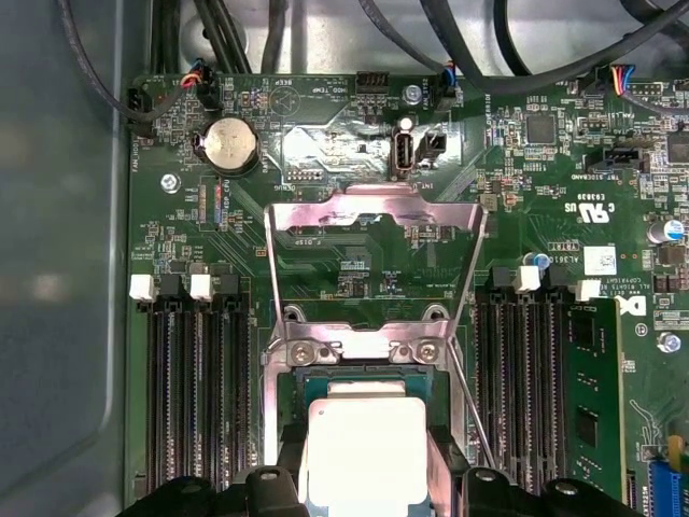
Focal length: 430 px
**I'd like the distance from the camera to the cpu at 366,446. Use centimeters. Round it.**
15

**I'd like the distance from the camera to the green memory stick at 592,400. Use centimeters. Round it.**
15

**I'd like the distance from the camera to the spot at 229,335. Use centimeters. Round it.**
16

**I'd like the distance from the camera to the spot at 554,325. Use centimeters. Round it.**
16

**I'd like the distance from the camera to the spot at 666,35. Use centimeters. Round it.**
17

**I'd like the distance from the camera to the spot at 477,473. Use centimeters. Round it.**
11

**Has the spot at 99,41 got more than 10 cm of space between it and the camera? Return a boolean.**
True

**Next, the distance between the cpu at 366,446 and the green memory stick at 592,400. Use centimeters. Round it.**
8

